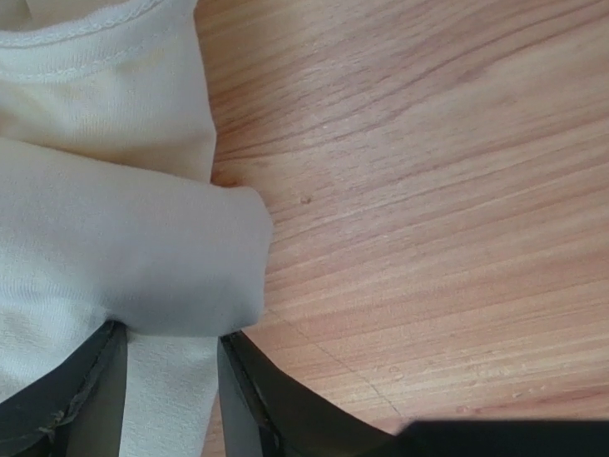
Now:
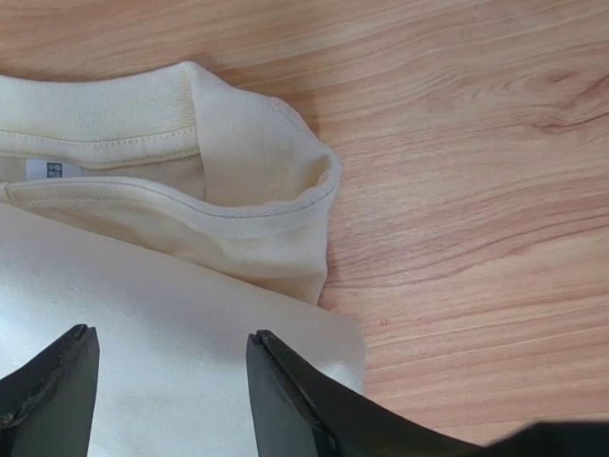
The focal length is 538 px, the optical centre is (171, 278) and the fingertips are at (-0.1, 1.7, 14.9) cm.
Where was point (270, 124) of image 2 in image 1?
out of view
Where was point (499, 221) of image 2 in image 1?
[443, 33]
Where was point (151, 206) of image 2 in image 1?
out of view
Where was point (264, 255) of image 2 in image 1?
[111, 106]
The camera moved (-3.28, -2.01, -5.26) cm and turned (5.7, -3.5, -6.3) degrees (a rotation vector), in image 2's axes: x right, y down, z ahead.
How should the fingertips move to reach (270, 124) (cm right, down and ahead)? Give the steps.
Same point in image 1: out of view, so can't triangulate
Depth by eye ~ 18.3 cm
Right of the camera = (x - centre x) * depth / focal length = (270 - 171) * 18.3 / 538 = 3.4 cm
Down from the camera = (y - centre y) * depth / focal length = (124 - 278) * 18.3 / 538 = -5.2 cm
From the fingertips = (right, down, depth) - fingertips = (3.4, -5.2, 18.3) - (-0.1, 1.7, 14.9) = (3.5, -6.9, 3.4) cm
Between the fingers? no
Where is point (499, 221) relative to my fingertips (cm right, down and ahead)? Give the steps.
Same point in image 1: (443, 33)
Lens distortion: small
Corrected for the turn = (443, 33) rotated by (-5.7, 3.5, 6.3) degrees = (497, 120)
Shift in y = 120 - 221 = -101 px
Pixels from centre = 120 - 278 = -158 px
Depth = (focal length * move down - pixels from centre * move ahead) / shift = (538 * (-2.01) - (-158) * (-5.26)) / (-101) = (-1081.38 - 831.08) / (-101) = -1912.46 / (-101) = 18.9 cm
Right of the camera ~ 11.7 cm
Down from the camera ~ -2.0 cm
From the fingertips = (right, down, depth) - fingertips = (11.7, -2.0, 18.9) - (-0.1, 1.7, 14.9) = (11.8, -3.7, 4.0) cm
Between the fingers? no
